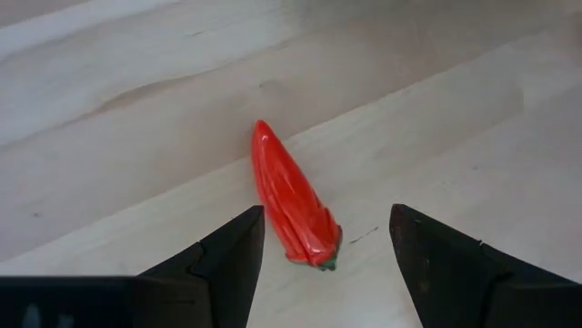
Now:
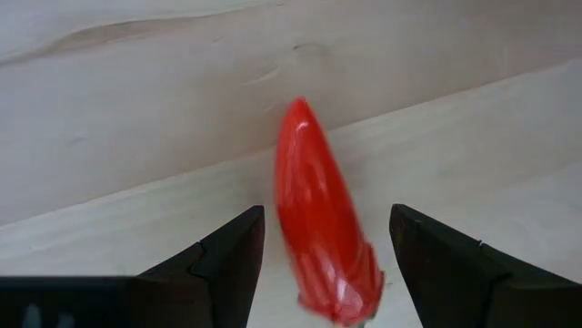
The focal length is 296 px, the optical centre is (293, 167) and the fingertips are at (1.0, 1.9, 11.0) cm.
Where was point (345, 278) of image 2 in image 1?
[312, 233]
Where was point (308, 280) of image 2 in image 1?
[289, 240]
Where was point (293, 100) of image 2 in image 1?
[256, 122]
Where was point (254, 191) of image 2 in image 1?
[241, 187]
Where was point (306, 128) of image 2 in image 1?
[267, 139]
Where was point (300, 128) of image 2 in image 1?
[263, 140]
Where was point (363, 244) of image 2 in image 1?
[321, 209]
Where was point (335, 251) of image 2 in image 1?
[302, 218]
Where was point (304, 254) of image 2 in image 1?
[283, 224]
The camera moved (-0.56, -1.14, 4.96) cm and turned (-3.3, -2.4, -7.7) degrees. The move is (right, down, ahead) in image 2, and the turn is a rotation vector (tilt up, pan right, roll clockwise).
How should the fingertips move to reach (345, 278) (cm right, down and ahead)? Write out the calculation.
Match in image 1: (312, 233)
Lens distortion: small
Corrected for the turn = (312, 233) rotated by (3.3, 2.4, 7.7) degrees = (316, 218)
Disparity in y = 218 − 278 = -60 px
Pixels from centre = 218 − 167 = 51 px
Depth = (focal length × move down − pixels from centre × move ahead) / disparity = (296 × (-1.14) − 51 × 4.96) / (-60) = (-337.44 − 252.96) / (-60) = -590.4 / (-60) = 9.8 cm
Right of the camera = (x − centre x) × depth / focal length = (345 − 293) × 9.8 / 296 = 1.7 cm
Down from the camera = (y − centre y) × depth / focal length = (278 − 167) × 9.8 / 296 = 3.7 cm
Offset = (right, down, depth) − fingertips = (1.7, 3.7, 9.8) − (1.0, 1.9, 11.0) = (0.7, 1.8, -1.2) cm
Between the fingers? maybe
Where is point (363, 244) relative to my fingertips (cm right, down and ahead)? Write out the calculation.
Match in image 1: (321, 209)
Lens distortion: small
Corrected for the turn = (321, 209) rotated by (3.3, 2.4, 7.7) degrees = (329, 196)
Disparity in y = 196 − 244 = -48 px
Pixels from centre = 196 − 167 = 29 px
Depth = (focal length × move down − pixels from centre × move ahead) / disparity = (296 × (-1.14) − 29 × 4.96) / (-48) = (-337.44 − 143.84) / (-48) = -481.28 / (-48) = 10.0 cm
Right of the camera = (x − centre x) × depth / focal length = (363 − 293) × 10.0 / 296 = 2.4 cm
Down from the camera = (y − centre y) × depth / focal length = (244 − 167) × 10.0 / 296 = 2.6 cm
Offset = (right, down, depth) − fingertips = (2.4, 2.6, 10.0) − (1.0, 1.9, 11.0) = (1.4, 0.7, -1.0) cm
Between the fingers? yes
